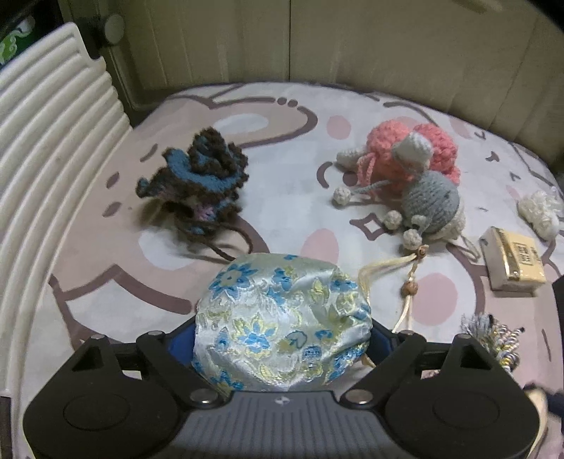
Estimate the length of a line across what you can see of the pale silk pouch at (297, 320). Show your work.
True span ≈ 8.3 cm
Edge pixels: (195, 325), (371, 318)
Span in pixels = √((371 - 195)² + (325 - 318)²) = 176 px
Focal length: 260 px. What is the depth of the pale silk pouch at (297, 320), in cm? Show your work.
Depth = focal length × true span / span in pixels = 260 × 8.3 / 176 = 12.3 cm
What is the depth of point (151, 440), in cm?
4.1
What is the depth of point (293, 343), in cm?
11.0
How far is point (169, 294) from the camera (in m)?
0.18
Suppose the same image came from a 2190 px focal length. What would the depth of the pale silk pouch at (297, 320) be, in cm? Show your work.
Depth = focal length × true span / span in pixels = 2190 × 8.3 / 176 = 103.3 cm
